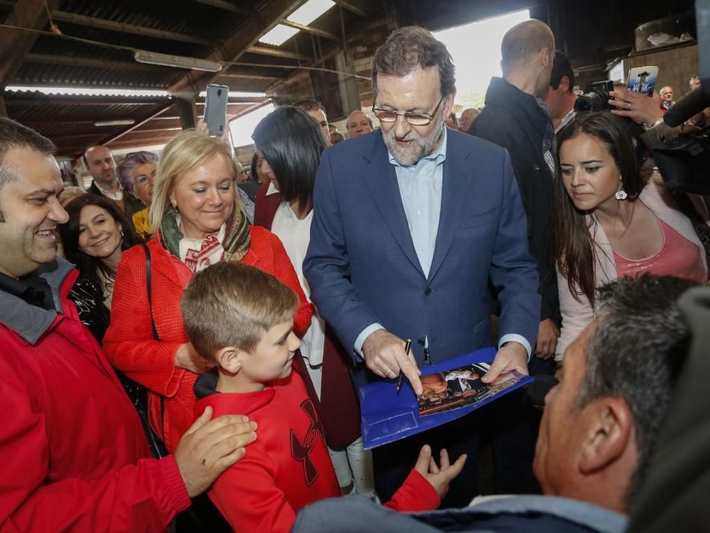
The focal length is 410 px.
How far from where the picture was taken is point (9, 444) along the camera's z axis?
3.16 feet

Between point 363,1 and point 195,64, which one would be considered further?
point 363,1

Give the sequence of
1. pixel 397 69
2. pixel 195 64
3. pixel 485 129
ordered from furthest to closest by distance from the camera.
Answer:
pixel 195 64 > pixel 485 129 > pixel 397 69

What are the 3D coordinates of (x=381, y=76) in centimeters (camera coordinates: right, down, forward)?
(11, -78, 168)

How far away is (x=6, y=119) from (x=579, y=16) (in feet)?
34.2

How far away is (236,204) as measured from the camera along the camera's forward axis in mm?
2065

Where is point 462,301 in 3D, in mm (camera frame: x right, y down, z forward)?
(454, 148, 1740)

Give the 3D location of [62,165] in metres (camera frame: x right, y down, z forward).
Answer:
(-6.88, -2.39, 9.43)

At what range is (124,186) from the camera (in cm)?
448

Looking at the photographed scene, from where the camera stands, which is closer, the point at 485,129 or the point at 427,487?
the point at 427,487

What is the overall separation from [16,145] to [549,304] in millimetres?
2507

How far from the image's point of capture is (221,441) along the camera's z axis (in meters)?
1.21

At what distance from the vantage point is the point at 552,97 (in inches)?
130

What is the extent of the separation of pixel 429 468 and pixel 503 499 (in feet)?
2.60

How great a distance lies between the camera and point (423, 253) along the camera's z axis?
1739 millimetres

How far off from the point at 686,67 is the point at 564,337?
21.4 ft

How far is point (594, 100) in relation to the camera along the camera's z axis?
8.13 feet

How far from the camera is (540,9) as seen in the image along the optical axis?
8.75 m

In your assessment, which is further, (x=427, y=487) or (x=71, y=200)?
(x=71, y=200)

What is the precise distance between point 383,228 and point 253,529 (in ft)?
3.72

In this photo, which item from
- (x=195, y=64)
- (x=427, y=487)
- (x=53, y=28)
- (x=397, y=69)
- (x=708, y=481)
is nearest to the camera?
(x=708, y=481)

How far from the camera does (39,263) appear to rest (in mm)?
1379

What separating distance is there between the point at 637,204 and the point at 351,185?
1.49 meters
